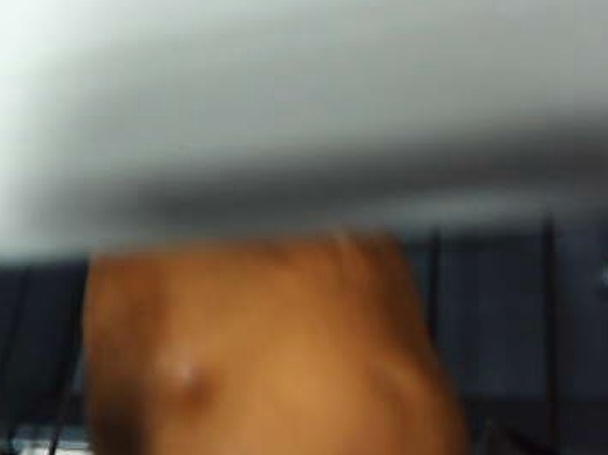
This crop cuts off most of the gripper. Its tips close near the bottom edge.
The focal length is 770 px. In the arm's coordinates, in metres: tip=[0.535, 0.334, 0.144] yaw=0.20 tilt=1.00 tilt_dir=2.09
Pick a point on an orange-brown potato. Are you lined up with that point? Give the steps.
Orange-brown potato: pixel (278, 428)
Where the gripper would land if lowered straight down: (232, 439)
Error right in the image ≈ 0.018 m
Error up in the image ≈ -0.009 m
Image right, in the arm's axes = (cos(yaw), sin(yaw)) = (cos(0.20), sin(0.20)) = (0.980, 0.199)
Image up, in the arm's axes = (-sin(yaw), cos(yaw)) = (-0.199, 0.980)
Move = error right × image right + error up × image up = 0.018 × (0.980, 0.199) + (-0.009) × (-0.199, 0.980) = (0.019, -0.005) m
Target = tip + move = (0.535, 0.334) + (0.019, -0.005) = (0.554, 0.329) m
Distance to move = √(0.019² + (-0.005)²) = 0.01965 m
Lined up (within 0.02 m)? 0.01965 < 0.02, so yes
